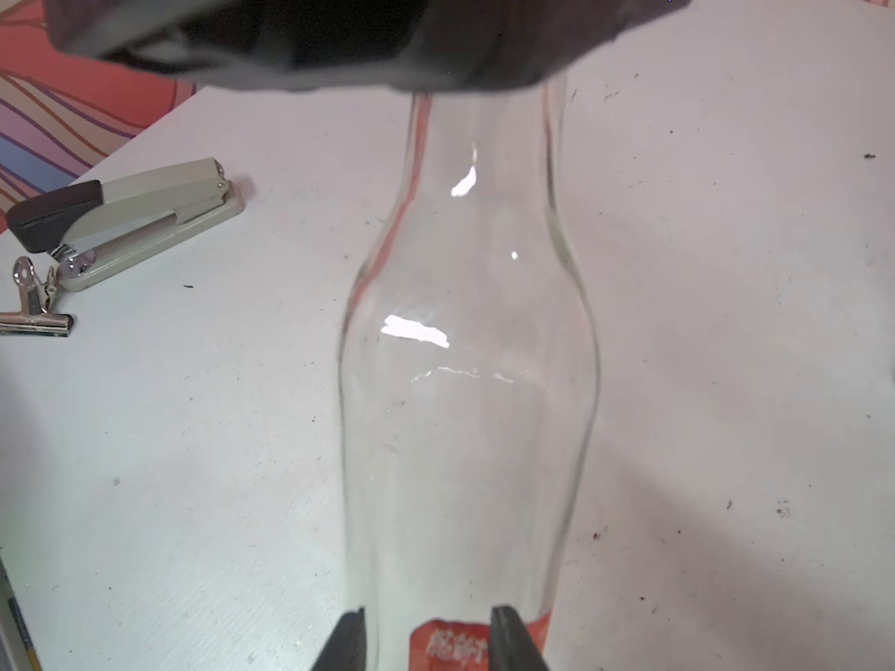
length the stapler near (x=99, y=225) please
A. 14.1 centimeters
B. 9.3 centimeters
A
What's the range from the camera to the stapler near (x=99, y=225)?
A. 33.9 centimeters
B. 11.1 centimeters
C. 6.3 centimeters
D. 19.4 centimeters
A
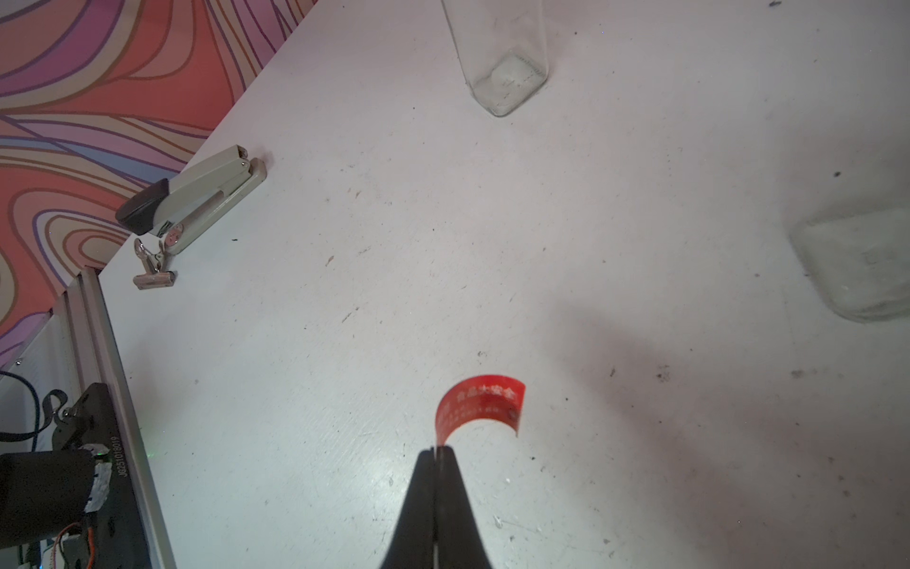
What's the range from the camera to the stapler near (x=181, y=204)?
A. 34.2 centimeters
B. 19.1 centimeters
A
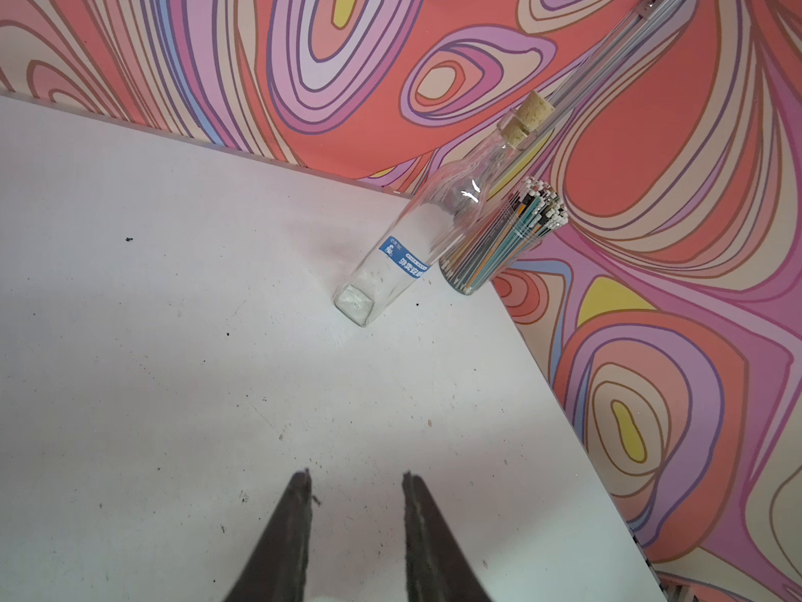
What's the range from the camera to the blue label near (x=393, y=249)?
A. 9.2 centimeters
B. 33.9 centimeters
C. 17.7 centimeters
B
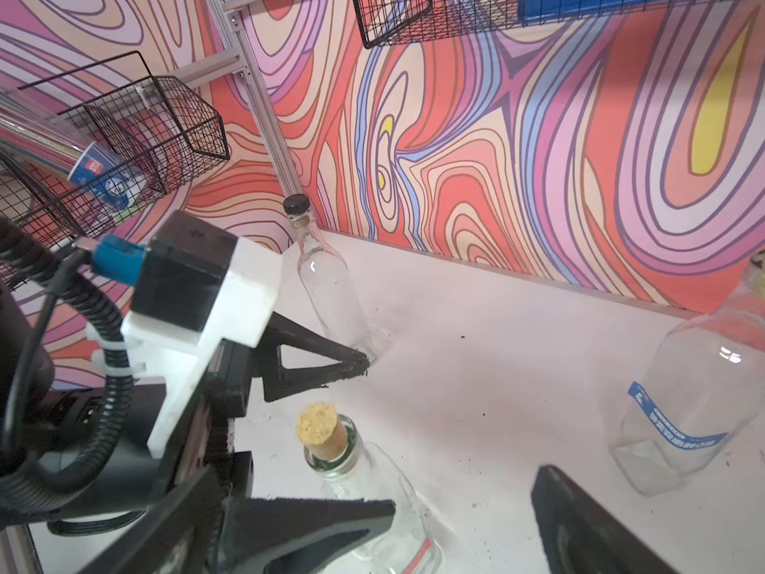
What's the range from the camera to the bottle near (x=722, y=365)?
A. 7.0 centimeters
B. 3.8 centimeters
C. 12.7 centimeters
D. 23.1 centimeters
D
